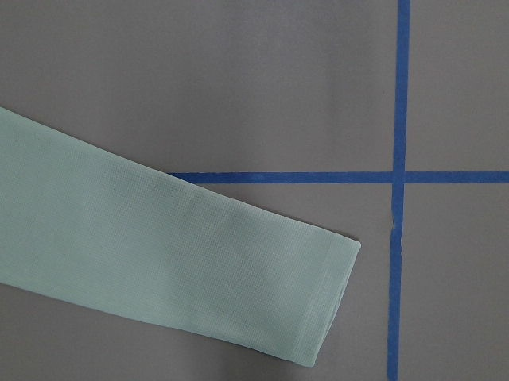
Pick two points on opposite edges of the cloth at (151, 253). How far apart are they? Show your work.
True size ≈ 14.0 cm
Edge pixels: (128, 316), (179, 180)
Size in pixels = √((179 − 128)² + (316 − 180)²) = 145 px
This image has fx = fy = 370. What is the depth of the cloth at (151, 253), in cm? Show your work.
Depth = focal length × true size ÷ size in pixels = 370 × 14.0 ÷ 145 = 35.7 cm
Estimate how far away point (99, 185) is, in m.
0.337
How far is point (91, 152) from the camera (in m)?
0.334
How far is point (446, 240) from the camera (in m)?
0.320
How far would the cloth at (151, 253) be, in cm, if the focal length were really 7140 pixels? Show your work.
Depth = focal length × true size ÷ size in pixels = 7140 × 14.0 ÷ 145 = 689.4 cm
